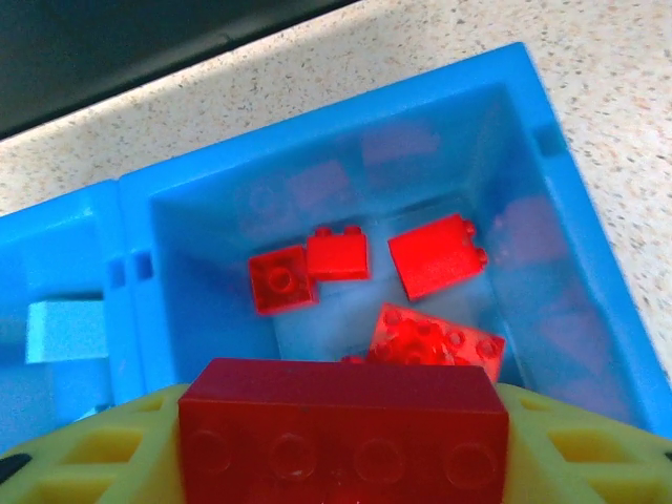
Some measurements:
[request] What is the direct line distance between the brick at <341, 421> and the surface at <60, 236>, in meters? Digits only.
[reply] 0.145
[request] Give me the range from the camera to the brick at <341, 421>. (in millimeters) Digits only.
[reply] 73
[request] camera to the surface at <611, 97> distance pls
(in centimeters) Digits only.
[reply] 24.0
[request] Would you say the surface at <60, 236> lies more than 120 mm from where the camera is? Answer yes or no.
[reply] yes
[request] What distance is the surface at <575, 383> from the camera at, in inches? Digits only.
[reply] 6.0
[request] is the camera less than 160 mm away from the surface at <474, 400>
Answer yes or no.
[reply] yes
